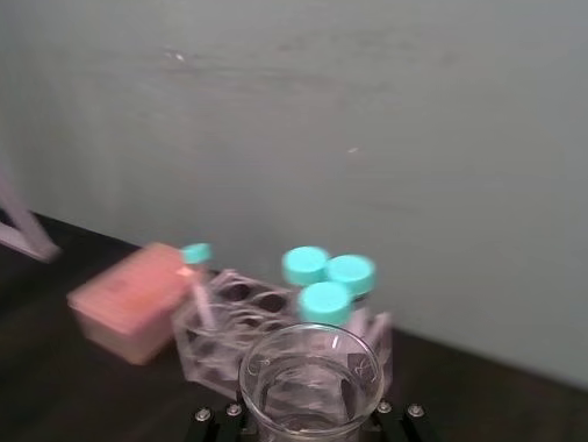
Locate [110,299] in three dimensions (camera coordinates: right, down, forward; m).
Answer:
(-0.171, 0.073, 0.419)

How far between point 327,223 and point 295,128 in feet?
0.546

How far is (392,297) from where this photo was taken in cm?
76.5

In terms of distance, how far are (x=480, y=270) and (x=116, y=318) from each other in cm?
49.9

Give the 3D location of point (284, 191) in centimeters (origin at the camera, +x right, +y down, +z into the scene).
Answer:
(-1.8, -5.1, 78.1)

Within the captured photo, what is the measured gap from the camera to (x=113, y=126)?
93.2 cm

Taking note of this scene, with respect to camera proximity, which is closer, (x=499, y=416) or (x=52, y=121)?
(x=499, y=416)

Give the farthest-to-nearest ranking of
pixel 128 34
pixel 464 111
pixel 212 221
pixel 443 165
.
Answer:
pixel 212 221
pixel 128 34
pixel 443 165
pixel 464 111

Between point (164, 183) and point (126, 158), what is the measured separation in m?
0.111

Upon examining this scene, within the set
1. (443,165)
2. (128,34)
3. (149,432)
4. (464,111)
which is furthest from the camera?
(128,34)

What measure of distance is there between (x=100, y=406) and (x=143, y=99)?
625 millimetres

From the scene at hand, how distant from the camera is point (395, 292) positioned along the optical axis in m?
0.759

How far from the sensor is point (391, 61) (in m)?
0.598

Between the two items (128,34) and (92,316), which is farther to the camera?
(128,34)

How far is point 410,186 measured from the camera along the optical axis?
26.11 inches

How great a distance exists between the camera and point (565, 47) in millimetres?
502

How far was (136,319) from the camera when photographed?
16.38 inches

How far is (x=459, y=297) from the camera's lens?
27.67 inches

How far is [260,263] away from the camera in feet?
2.912

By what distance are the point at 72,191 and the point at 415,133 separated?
2.862 feet

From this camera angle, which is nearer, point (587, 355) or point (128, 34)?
point (587, 355)

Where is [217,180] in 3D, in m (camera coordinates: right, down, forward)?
(-0.143, -0.075, 0.849)

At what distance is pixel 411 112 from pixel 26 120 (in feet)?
3.113
